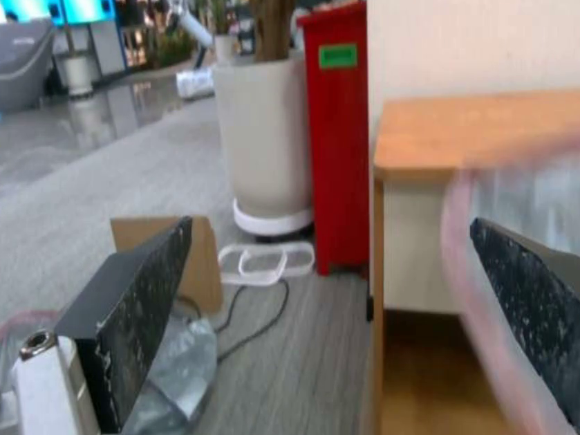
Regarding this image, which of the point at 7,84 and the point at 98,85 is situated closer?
the point at 7,84

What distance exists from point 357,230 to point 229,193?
2.753ft

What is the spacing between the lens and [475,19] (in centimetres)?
61.8

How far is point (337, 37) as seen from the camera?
2.743 ft

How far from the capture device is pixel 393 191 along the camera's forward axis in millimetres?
416

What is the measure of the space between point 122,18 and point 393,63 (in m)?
6.259

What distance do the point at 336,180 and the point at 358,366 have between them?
0.384 meters

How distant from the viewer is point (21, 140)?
3281 millimetres

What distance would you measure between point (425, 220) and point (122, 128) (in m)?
3.351

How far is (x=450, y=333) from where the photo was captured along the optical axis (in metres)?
0.717

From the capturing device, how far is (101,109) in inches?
163.15

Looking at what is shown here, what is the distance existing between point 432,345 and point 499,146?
1.296 feet

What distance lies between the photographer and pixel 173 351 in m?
0.674

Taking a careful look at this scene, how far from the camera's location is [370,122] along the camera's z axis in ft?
2.406

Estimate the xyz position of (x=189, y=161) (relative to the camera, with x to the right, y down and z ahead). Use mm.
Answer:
(-636, -267, 2174)

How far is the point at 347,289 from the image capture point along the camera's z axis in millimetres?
990

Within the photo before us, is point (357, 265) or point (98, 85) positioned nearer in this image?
point (357, 265)

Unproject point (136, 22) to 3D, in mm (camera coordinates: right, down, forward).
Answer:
(-2652, -2530, 5915)

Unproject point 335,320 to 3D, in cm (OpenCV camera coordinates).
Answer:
(12.2, 20.7, 90.1)

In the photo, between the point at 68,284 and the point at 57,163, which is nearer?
the point at 68,284

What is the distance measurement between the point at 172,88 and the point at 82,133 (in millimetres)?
1883

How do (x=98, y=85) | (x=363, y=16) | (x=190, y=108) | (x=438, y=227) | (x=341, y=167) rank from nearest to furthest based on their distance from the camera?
1. (x=438, y=227)
2. (x=363, y=16)
3. (x=341, y=167)
4. (x=190, y=108)
5. (x=98, y=85)

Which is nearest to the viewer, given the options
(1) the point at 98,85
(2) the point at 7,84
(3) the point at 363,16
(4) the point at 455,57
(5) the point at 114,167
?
(4) the point at 455,57
